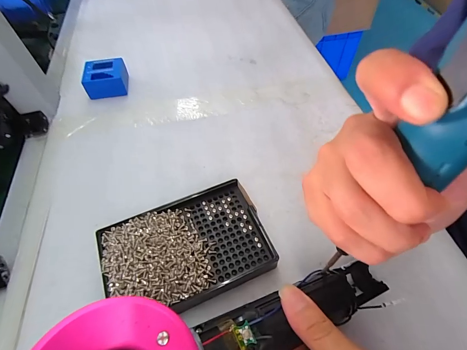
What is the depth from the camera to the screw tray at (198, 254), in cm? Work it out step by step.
Edges: (104, 293), (266, 231)
True size parallel to the image plane ≈ 15.4 cm
Size in the image = √((266 − 104)² + (293 − 231)²) = 173 px
Focal length ≈ 270 px
Depth = focal length × true size ÷ size in the image = 270 × 15.4 ÷ 173 = 24.0 cm
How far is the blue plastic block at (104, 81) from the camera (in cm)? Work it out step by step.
Edges: (81, 79), (128, 79)
True size parallel to the image plane ≈ 6.7 cm
Size in the image = 128 − 81 = 47 px
Depth = focal length × true size ÷ size in the image = 270 × 6.7 ÷ 47 = 38.5 cm
